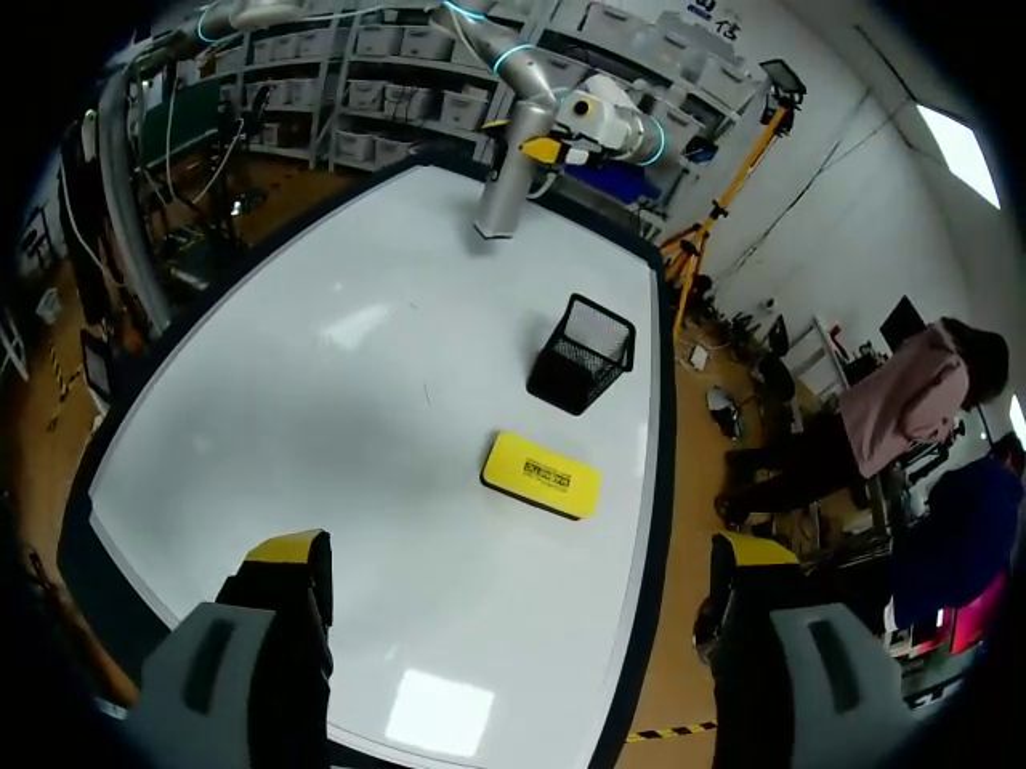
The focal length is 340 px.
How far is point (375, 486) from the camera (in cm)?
26.7
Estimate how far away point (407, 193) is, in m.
0.532
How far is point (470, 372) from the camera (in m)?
0.365
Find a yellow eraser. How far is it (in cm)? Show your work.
Location: (525, 471)
Edges: (532, 504), (554, 453)
Size in the image = sqrt((554 - 532)^2 + (504 - 453)^2) = 56 px
True size ≈ 5.2 cm
Distance = focal length * true size / size in the image = 340 * 5.2 / 56 = 31.6 cm
